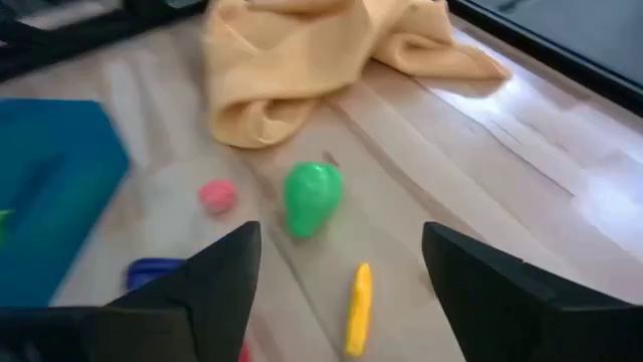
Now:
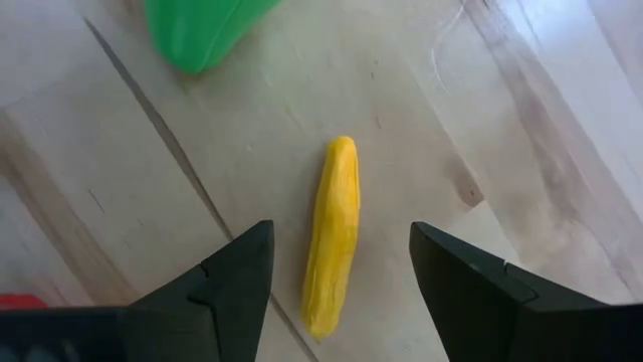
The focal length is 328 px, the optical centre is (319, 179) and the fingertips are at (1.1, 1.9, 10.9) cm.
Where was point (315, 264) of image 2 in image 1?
[349, 317]
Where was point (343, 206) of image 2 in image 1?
[362, 288]
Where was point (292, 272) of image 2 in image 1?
[340, 325]
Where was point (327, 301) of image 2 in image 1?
[355, 334]
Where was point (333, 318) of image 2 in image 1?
[359, 344]
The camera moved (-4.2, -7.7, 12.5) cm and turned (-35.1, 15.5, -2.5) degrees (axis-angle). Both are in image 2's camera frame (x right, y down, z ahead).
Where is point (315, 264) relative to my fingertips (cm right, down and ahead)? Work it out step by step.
Same point in image 1: (349, 317)
Lens distortion: small
With the camera's turn undone = (349, 317) rotated by (35.1, -15.5, 2.5) degrees = (256, 106)
Parallax in y = 106 - 264 = -158 px
Pixels from centre = 106 - 179 = -73 px
Depth = (focal length · move down - pixels from centre · move ahead) / parallax = (328 · (-7.7) - (-73) · 12.5) / (-158) = (-2525.6 - (-912.5)) / (-158) = -1613.1 / (-158) = 10.2 cm
Right of the camera = (x - centre x) · depth / focal length = (315 - 319) · 10.2 / 328 = -0.1 cm
Down from the camera = (y - centre y) · depth / focal length = (264 - 179) · 10.2 / 328 = 2.6 cm
From the fingertips = (right, down, depth) - fingertips = (-0.1, 2.6, 10.2) - (1.1, 1.9, 10.9) = (-1.2, 0.7, -0.7) cm
Is that point where the fingertips would close? yes
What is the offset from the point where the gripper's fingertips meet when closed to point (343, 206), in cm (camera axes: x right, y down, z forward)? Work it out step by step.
Same point in image 1: (362, 288)
Lens distortion: small
With the camera's turn undone = (362, 288) rotated by (35.1, -15.5, 2.5) degrees = (270, 79)
Parallax in y = 79 - 206 = -127 px
Pixels from centre = 79 - 179 = -100 px
Depth = (focal length · move down - pixels from centre · move ahead) / parallax = (328 · (-7.7) - (-100) · 12.5) / (-127) = (-2525.6 - (-1250)) / (-127) = -1275.6 / (-127) = 10.0 cm
Right of the camera = (x - centre x) · depth / focal length = (343 - 319) · 10.0 / 328 = 0.7 cm
Down from the camera = (y - centre y) · depth / focal length = (206 - 179) · 10.0 / 328 = 0.8 cm
From the fingertips = (right, down, depth) - fingertips = (0.7, 0.8, 10.0) - (1.1, 1.9, 10.9) = (-0.4, -1.1, -0.9) cm
Is that point where the fingertips would close? maybe
